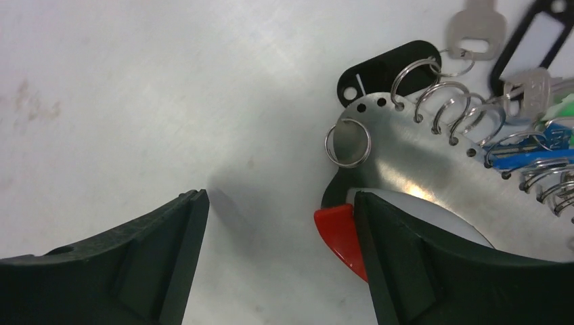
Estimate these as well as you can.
Which way, left or right, should the black tag seen at 387,65 be dragged across the image to reach the white label seen at 535,34? -> right
Is the gripper to the right of the blue-headed key seen at 533,157? Reply YES or NO. -> NO
Does going left move the gripper away from the silvery key seen at 477,27? Reply YES or NO. -> YES
